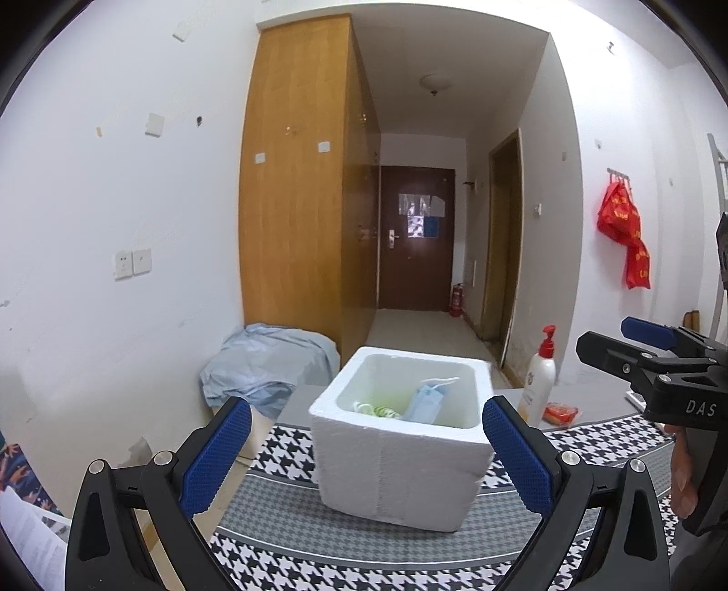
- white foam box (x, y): column 401, row 473
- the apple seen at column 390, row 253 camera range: apple not visible
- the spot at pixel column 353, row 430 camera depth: 24 cm
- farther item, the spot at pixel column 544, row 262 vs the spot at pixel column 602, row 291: the spot at pixel column 544, row 262
